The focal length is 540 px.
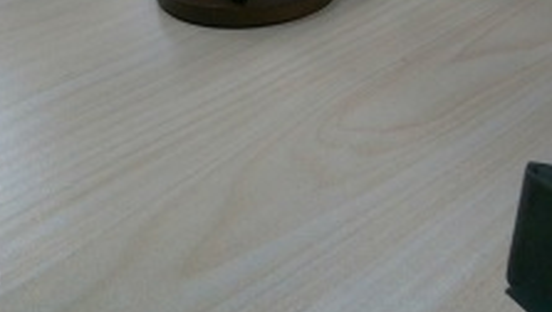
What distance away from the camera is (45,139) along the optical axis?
7.86 inches

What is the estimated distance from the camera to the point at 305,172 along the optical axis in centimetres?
18.8

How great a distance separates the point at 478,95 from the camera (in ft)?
0.732

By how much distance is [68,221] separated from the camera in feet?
0.551

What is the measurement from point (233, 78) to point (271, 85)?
17 mm

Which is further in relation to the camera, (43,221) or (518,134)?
(518,134)

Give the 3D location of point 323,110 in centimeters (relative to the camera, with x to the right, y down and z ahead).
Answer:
(1.8, -1.8, 21.5)

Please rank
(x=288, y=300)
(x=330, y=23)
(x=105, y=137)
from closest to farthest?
(x=288, y=300), (x=105, y=137), (x=330, y=23)

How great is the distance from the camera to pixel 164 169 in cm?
18.8

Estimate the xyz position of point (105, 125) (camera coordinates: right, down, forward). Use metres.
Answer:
(-0.068, -0.012, 0.207)

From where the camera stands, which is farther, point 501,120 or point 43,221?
point 501,120

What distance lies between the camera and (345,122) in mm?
210

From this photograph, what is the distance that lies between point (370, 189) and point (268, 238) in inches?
1.56

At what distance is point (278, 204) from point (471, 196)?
0.201 ft

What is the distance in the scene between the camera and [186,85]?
9.02 inches

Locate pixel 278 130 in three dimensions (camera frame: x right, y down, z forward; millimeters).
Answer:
(0, -10, 206)

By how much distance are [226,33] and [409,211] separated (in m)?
0.137

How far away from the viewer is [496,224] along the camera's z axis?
0.171m

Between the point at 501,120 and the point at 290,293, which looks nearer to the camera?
the point at 290,293

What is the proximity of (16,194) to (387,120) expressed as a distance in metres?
0.138

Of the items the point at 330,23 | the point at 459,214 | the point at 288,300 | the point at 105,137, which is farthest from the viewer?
the point at 330,23

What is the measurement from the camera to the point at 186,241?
0.536 feet

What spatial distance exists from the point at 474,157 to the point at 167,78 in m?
0.127
